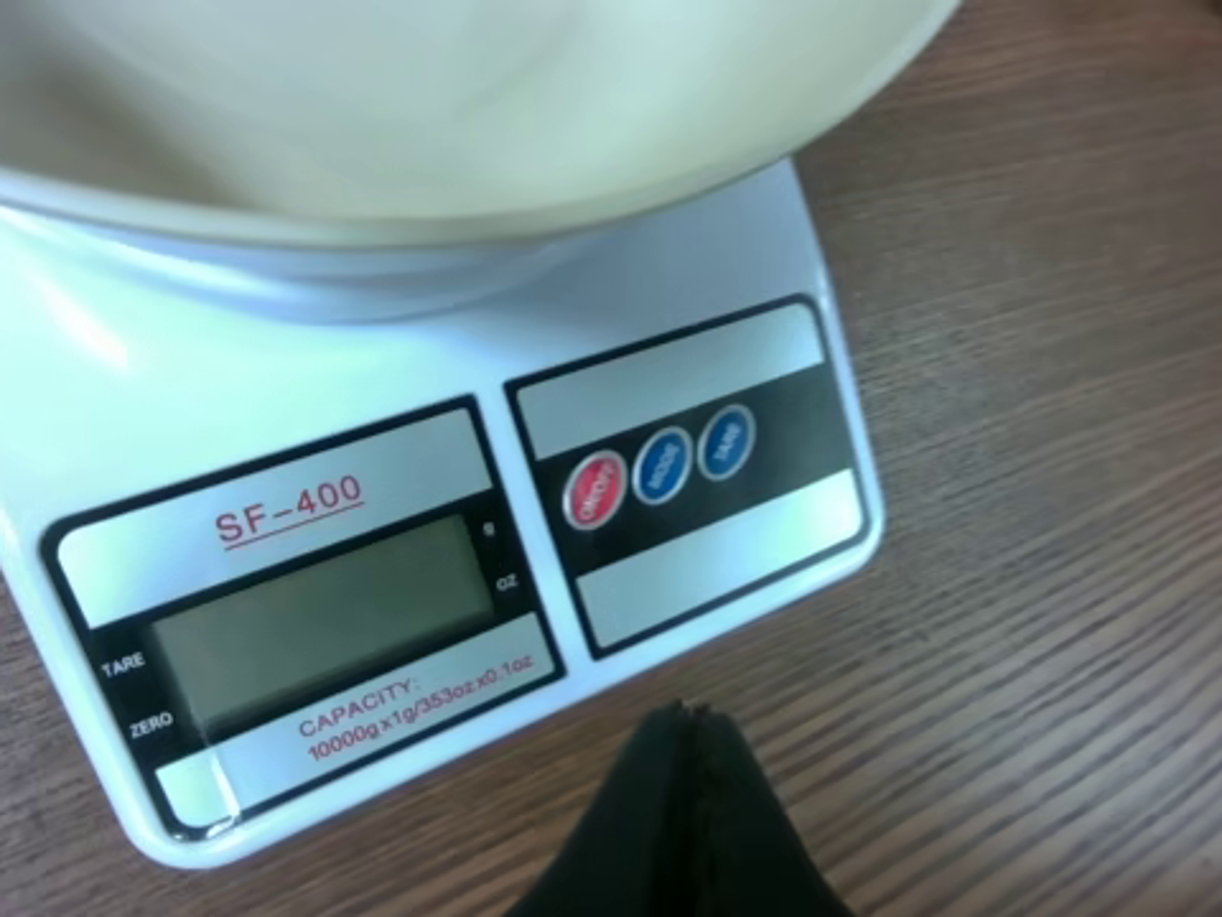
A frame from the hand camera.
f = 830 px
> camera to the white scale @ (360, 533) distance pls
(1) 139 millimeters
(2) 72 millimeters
1
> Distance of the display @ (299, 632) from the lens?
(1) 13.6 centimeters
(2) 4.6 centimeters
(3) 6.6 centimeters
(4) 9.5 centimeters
1
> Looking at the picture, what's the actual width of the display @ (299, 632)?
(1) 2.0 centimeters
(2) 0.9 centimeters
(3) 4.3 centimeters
1
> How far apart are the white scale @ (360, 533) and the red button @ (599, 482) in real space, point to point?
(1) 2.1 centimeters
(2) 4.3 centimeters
2
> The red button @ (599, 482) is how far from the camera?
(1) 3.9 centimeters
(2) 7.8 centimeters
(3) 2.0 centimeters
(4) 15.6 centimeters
4
